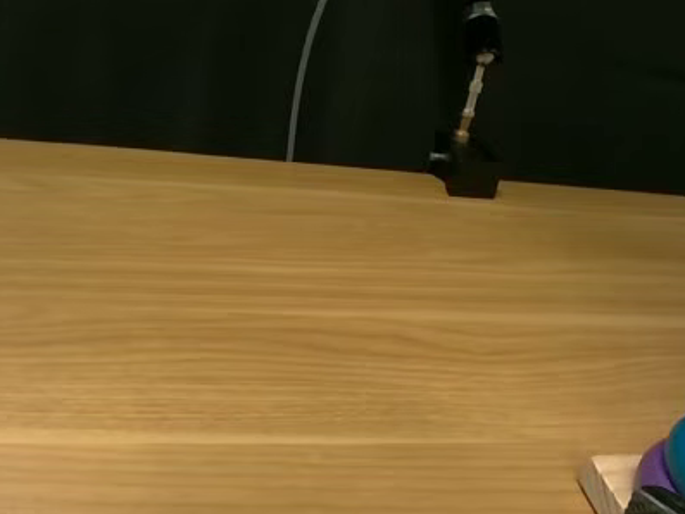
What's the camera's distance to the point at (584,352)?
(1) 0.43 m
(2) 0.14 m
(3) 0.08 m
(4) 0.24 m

(1) 0.43 m

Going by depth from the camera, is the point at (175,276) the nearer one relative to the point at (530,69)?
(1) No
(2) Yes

(2) Yes

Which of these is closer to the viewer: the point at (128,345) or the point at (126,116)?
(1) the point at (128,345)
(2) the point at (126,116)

(1) the point at (128,345)

